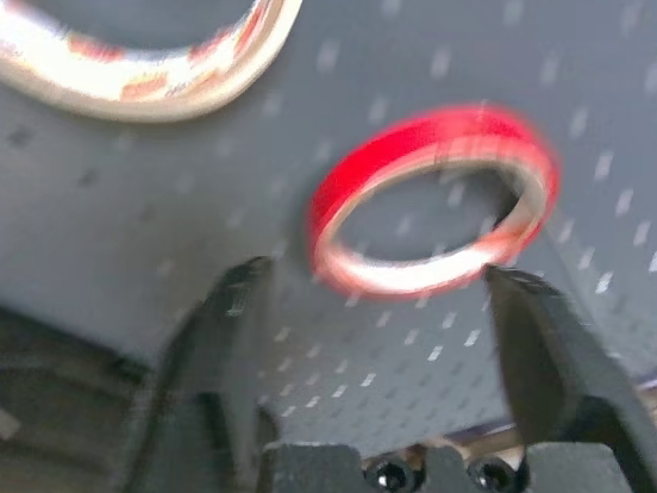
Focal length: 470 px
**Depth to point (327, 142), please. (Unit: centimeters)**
Around 17.4 cm.

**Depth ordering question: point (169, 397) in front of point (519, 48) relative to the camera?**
Yes.

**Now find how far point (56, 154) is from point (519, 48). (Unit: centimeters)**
Around 16.6 cm.

